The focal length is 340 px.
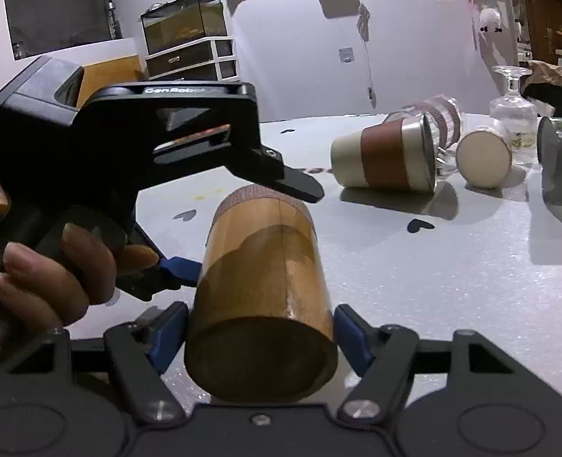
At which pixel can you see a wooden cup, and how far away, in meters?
(263, 299), 0.108 meters

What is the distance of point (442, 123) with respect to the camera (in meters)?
0.382

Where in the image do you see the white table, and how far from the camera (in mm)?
(464, 299), 197 mm

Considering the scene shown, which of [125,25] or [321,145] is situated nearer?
[321,145]

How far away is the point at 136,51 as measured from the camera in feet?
4.870

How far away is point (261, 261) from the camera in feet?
0.408

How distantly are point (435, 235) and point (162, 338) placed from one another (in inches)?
9.44

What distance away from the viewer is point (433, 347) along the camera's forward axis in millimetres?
83

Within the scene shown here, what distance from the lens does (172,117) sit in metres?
0.139

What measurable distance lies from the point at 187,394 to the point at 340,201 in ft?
0.810

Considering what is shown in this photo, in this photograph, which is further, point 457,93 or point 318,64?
point 318,64

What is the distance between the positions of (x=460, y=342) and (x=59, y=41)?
1.697 meters

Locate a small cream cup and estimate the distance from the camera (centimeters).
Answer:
(484, 158), 30.7 centimeters

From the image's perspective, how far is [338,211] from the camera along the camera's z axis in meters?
0.334

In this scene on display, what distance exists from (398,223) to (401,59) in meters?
1.092

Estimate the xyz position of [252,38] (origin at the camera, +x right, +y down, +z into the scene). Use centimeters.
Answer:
(-11.2, -79.6, 128.0)

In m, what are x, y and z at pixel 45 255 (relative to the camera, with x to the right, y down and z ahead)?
(-0.101, 0.012, 0.122)

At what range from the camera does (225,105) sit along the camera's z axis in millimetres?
134

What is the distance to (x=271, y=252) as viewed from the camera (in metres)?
0.129

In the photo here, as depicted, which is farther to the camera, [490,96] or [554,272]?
[490,96]

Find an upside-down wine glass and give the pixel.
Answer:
[514, 114]
